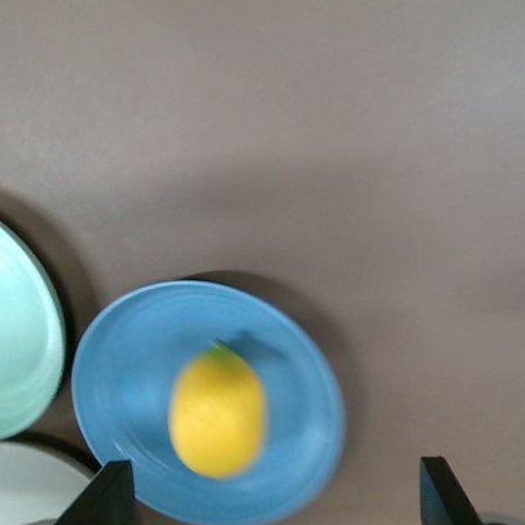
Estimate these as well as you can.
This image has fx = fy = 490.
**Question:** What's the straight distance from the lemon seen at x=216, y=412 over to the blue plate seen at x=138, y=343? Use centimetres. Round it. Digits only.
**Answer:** 9

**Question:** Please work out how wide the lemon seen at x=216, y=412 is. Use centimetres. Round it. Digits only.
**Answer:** 6

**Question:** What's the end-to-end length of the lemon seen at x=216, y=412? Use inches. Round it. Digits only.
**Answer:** 4

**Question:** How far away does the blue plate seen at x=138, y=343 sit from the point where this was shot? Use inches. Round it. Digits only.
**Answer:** 14

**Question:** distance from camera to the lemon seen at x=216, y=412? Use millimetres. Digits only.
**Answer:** 314

